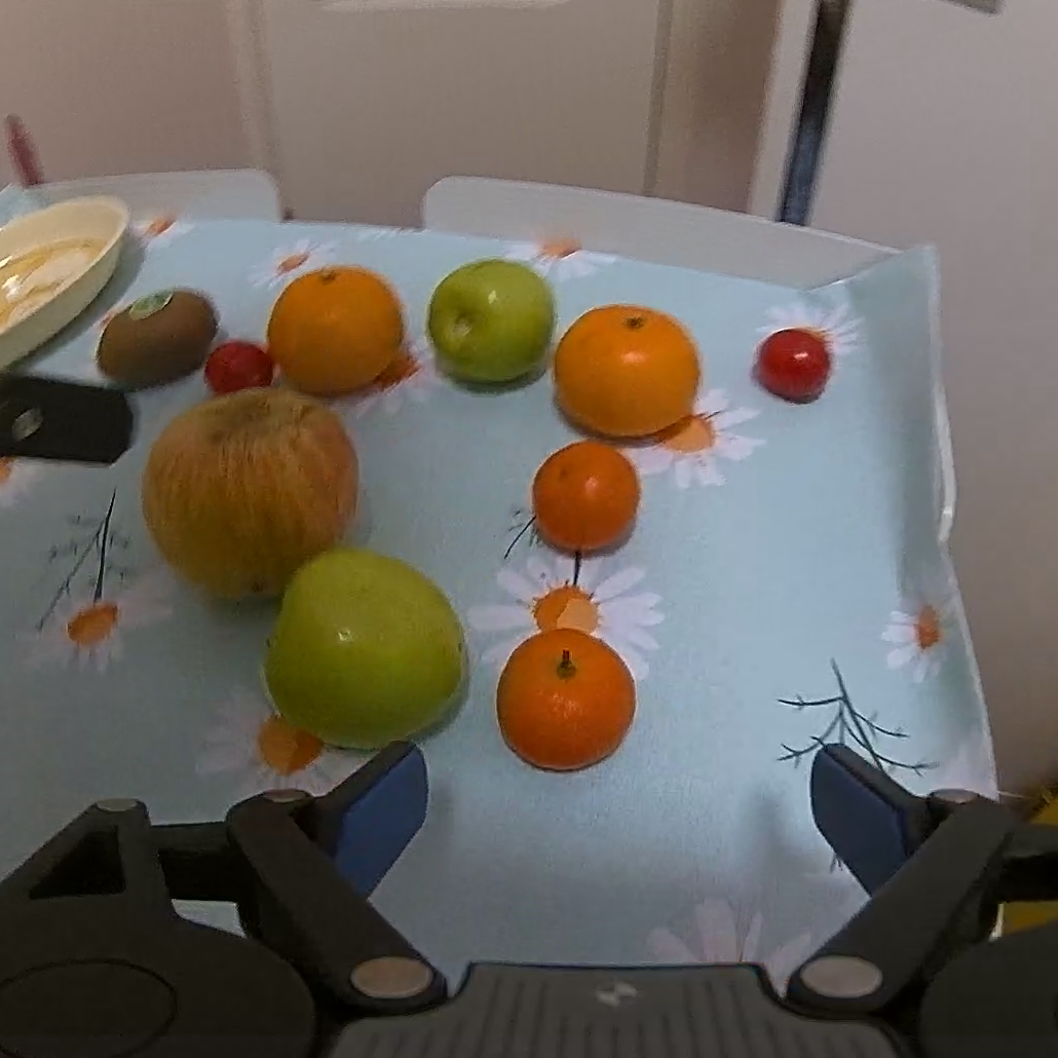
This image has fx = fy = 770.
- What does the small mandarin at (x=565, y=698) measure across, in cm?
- 3.9 cm.
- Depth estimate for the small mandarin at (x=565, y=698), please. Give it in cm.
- 20.2 cm.
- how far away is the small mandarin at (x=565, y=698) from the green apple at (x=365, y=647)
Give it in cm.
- 5.4 cm.
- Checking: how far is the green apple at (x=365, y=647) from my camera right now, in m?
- 0.187 m.
